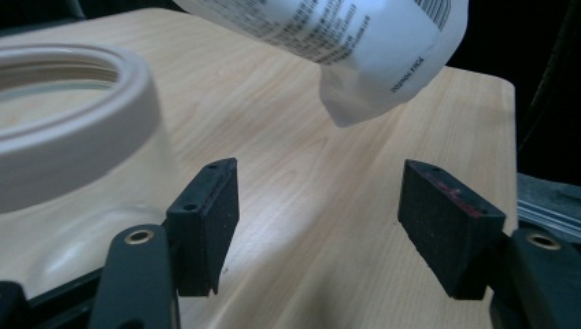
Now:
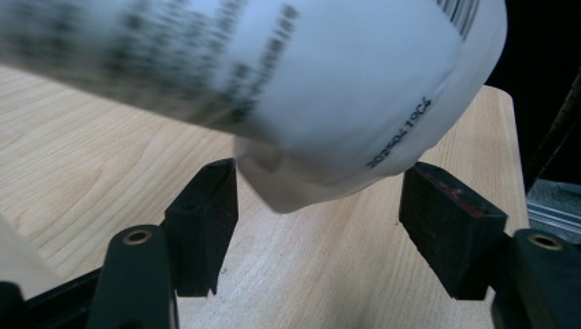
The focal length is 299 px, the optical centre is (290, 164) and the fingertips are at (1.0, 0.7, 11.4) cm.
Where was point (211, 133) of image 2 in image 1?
[254, 97]
